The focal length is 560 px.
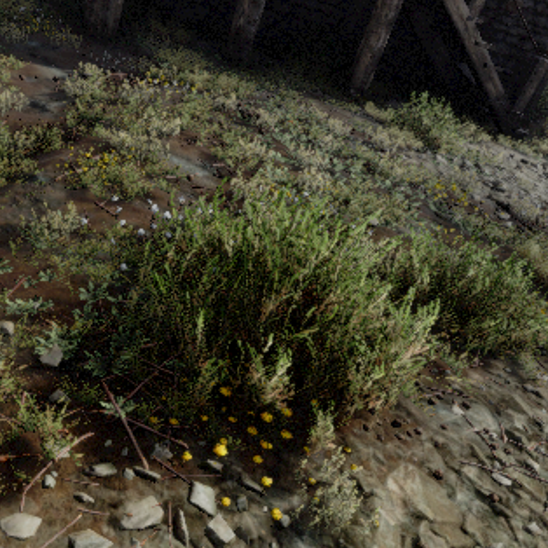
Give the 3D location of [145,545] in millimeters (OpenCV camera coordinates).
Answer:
(-503, 1058, 2069)

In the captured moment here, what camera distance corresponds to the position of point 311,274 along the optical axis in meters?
3.25

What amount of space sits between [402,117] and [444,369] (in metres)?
7.26

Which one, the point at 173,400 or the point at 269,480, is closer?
the point at 269,480

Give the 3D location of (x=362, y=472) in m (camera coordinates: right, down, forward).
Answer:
(0.43, 1.01, 2.80)

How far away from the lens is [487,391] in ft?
12.6

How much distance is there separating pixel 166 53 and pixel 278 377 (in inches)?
295

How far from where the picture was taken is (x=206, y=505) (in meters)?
2.28

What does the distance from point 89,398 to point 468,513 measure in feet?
6.41

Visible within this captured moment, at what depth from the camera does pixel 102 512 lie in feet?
6.95

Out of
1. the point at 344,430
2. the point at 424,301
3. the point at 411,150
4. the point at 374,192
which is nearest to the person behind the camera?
the point at 344,430

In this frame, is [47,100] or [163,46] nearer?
[47,100]

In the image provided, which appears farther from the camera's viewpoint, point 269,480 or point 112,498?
point 269,480

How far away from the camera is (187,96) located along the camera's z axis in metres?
7.35

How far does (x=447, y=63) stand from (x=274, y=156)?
8482mm

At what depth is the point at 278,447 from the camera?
2.75 m

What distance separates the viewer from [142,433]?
2.52 metres

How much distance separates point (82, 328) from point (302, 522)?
1.47 m

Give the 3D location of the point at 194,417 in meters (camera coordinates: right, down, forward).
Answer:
(-0.41, 0.72, 2.72)

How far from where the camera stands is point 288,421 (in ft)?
9.46

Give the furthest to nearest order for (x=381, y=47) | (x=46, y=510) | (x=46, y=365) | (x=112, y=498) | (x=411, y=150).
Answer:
(x=381, y=47) > (x=411, y=150) > (x=46, y=365) > (x=112, y=498) > (x=46, y=510)

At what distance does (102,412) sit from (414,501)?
1582mm

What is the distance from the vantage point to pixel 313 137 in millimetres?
7612
